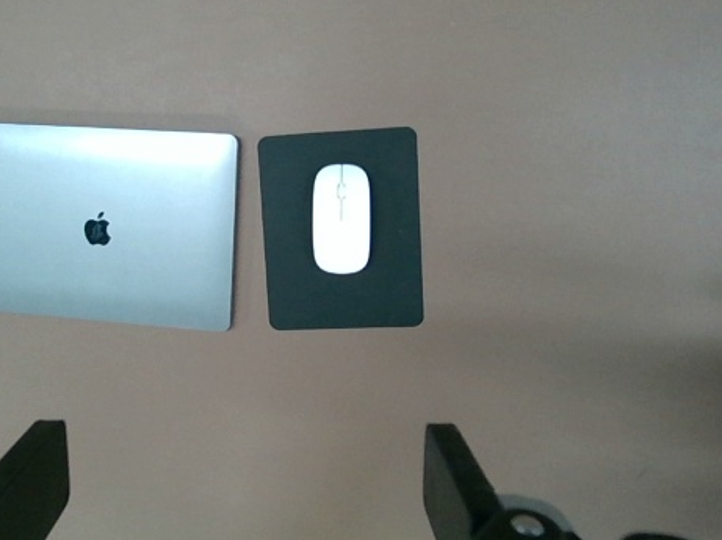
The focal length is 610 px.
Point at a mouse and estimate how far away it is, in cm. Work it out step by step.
Pixel: (339, 187)
Endpoints: (341, 165), (341, 273)
Apparent span = 273 - 165 = 108 px
Real span ~ 11.1 cm
Depth = focal length * real span / apparent span = 610 * 11.1 / 108 = 62.7 cm
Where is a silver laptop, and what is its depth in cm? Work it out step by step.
Pixel: (99, 223)
Endpoints: (95, 318), (104, 128)
Apparent span = sqrt((104 - 95)**2 + (318 - 128)**2) = 190 px
Real span ~ 20.9 cm
Depth = focal length * real span / apparent span = 610 * 20.9 / 190 = 67.1 cm
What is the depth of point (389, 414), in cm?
65.7
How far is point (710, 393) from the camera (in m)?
0.617
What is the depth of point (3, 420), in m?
0.709
